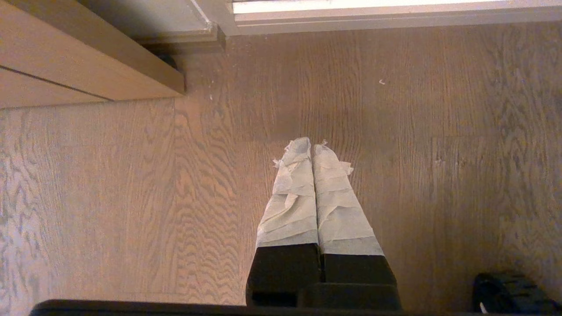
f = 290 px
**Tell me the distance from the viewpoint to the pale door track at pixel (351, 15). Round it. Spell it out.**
Fifty-two centimetres.

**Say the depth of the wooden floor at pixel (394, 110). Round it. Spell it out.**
Fifty-six centimetres.

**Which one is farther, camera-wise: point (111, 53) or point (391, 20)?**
Point (391, 20).

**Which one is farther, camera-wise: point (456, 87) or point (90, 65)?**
Point (456, 87).

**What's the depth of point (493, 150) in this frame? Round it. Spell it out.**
Fifty-five centimetres.

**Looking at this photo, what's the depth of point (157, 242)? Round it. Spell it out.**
Sixty centimetres.

